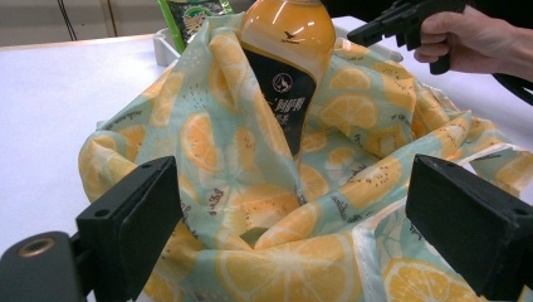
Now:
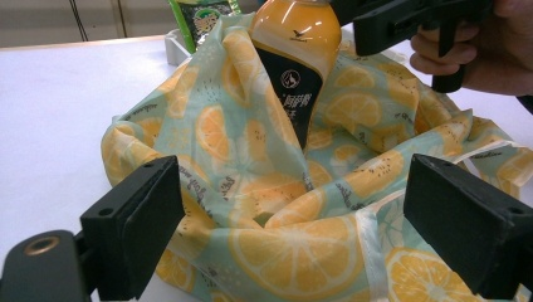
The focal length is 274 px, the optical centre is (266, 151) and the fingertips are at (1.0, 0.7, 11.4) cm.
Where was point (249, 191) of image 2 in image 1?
[239, 204]
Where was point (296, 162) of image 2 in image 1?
[287, 174]
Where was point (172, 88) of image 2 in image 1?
[157, 94]
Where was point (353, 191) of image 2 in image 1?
[350, 204]
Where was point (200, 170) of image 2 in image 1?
[186, 182]
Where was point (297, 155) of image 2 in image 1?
[288, 166]
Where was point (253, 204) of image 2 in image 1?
[243, 218]
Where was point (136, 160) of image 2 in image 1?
[114, 176]
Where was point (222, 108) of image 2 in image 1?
[209, 116]
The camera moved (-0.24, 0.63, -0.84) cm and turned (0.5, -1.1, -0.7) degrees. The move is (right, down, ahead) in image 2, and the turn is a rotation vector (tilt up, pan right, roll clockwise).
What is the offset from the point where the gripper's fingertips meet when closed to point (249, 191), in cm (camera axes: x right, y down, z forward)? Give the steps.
Same point in image 1: (239, 204)
Lens distortion: small
Without the rotation = (239, 204) rotated by (-0.5, 1.1, 0.7) degrees = (244, 206)
Disparity in y = 206 − 191 = 15 px
Pixels from centre = 206 − 151 = 55 px
Depth = (focal length × move down − pixels from centre × move ahead) ÷ disparity = (274 × 0.63 − 55 × (-0.84)) ÷ 15 = (172.62 − (-46.2)) ÷ 15 = 218.82 ÷ 15 = 14.6 cm
Right of the camera = (x − centre x) × depth ÷ focal length = (249 − 266) × 14.6 ÷ 274 = -0.9 cm
Down from the camera = (y − centre y) × depth ÷ focal length = (191 − 151) × 14.6 ÷ 274 = 2.1 cm
From the fingertips = (right, down, depth) − fingertips = (-0.9, 2.1, 14.6) − (1.0, 0.7, 11.4) = (-1.9, 1.4, 3.2) cm
Between the fingers? no
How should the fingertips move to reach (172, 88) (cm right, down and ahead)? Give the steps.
Same point in image 1: (157, 94)
Lens distortion: small
Without the rotation = (157, 94) rotated by (-0.5, 1.1, 0.7) degrees = (164, 96)
Disparity in x = 164 − 172 = -8 px, too small to triangulate
Depth by eye ≈ 16.6 cm
Right of the camera = (x − centre x) × depth ÷ focal length = (172 − 266) × 16.6 ÷ 274 = -5.7 cm
Down from the camera = (y − centre y) × depth ÷ focal length = (88 − 151) × 16.6 ÷ 274 = -3.8 cm
From the fingertips = (right, down, depth) − fingertips = (-5.7, -3.8, 16.6) − (1.0, 0.7, 11.4) = (-6.7, -4.5, 5.2) cm
Between the fingers? no
